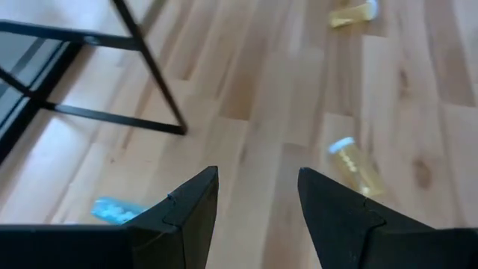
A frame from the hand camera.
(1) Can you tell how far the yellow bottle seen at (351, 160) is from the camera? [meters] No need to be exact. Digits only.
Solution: 0.26
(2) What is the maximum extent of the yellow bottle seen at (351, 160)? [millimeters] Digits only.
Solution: 66
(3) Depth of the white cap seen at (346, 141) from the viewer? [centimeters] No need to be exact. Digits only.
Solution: 25
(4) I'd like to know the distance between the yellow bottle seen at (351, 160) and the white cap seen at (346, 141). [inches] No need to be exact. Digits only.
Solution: 1
